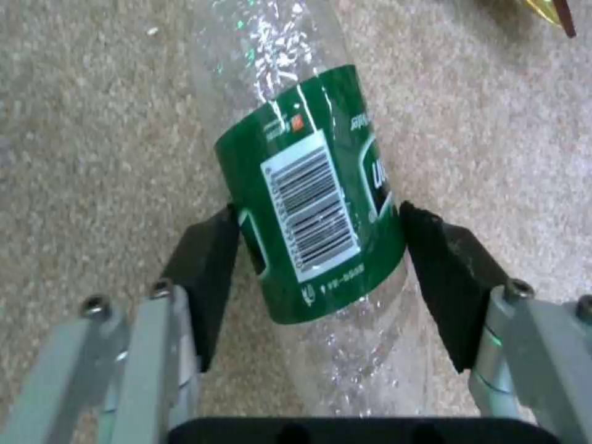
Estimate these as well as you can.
Compute the depth of the bottle at (312,197) in camera coordinates. (in inches)
=> Approximately 4.4 inches
For point (331,256) and point (506,145), which is farther from the camera?
=> Point (506,145)
What's the camera depth reading for point (11,216), in inches?
=> Approximately 4.4 inches
